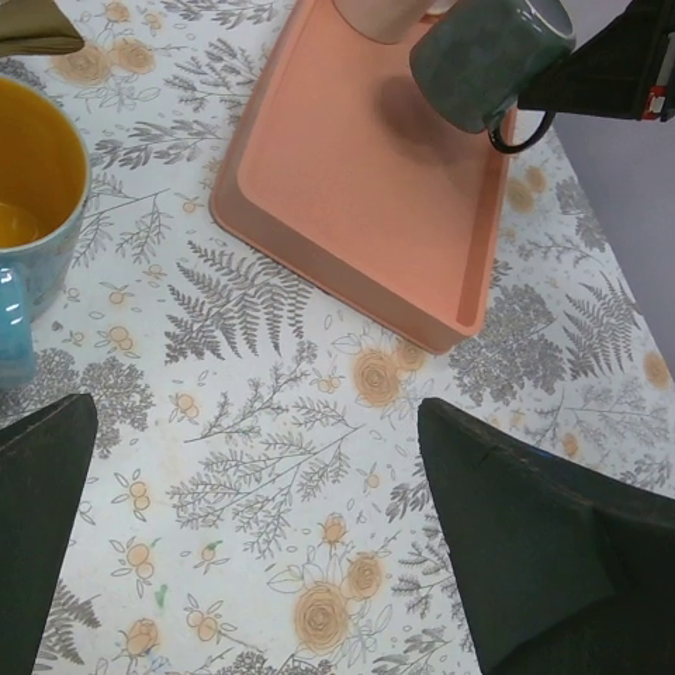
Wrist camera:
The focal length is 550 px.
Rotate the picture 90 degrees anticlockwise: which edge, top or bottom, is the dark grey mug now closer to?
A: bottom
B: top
B
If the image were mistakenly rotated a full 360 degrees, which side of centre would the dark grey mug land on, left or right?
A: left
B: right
B
